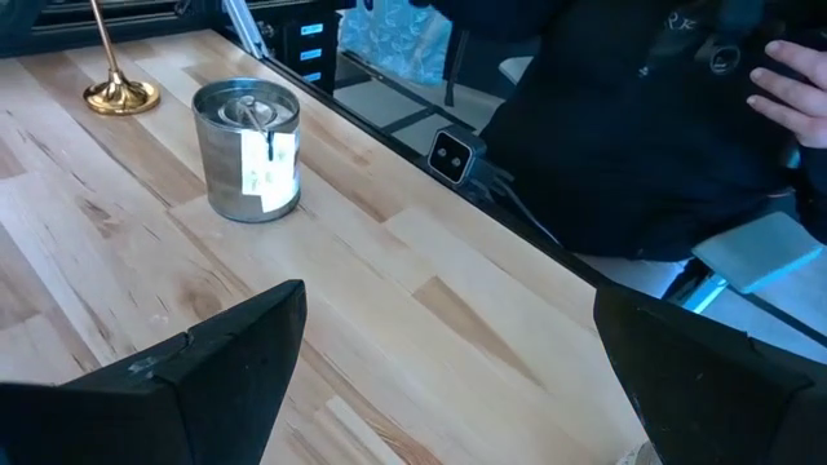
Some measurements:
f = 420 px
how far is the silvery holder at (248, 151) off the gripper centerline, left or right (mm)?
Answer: 131 mm to the left.
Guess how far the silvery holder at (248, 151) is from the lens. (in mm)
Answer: 299 mm.
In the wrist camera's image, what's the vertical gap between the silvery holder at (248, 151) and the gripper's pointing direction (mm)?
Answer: 10 mm up.
